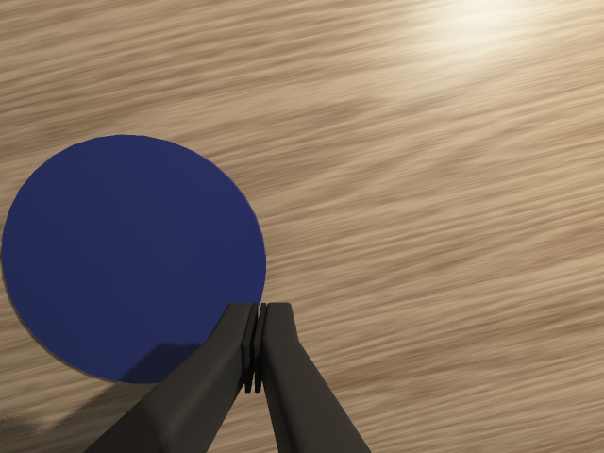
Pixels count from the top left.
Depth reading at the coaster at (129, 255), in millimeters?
132

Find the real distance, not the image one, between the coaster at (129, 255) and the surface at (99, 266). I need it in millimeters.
13

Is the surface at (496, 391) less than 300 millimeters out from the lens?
Yes

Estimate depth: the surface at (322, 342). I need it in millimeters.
147

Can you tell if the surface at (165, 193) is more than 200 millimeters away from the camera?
No

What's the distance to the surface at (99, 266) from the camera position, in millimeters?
132

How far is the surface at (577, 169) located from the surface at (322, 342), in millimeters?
134

